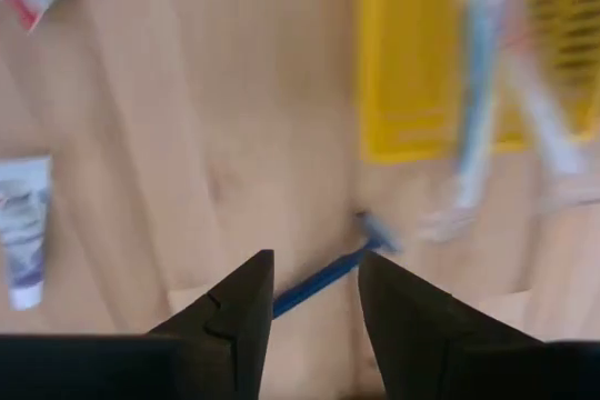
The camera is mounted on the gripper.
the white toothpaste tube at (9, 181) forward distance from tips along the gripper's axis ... 9.3 cm
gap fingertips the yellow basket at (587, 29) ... 16.6 cm
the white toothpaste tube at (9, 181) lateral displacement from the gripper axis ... left by 16.6 cm
